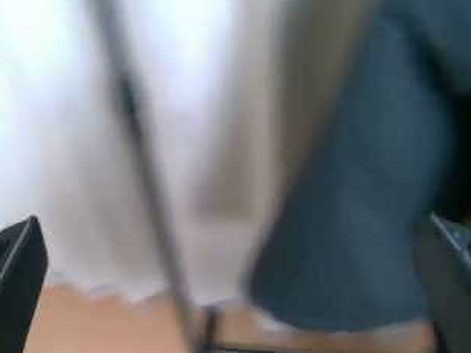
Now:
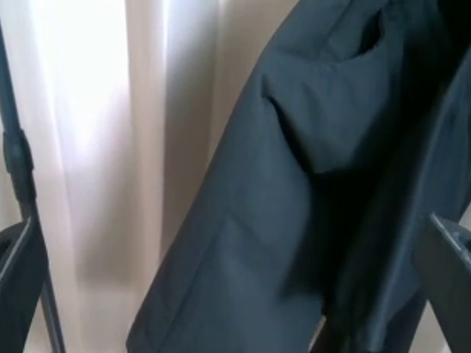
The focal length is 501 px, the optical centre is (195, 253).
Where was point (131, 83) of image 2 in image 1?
[237, 7]
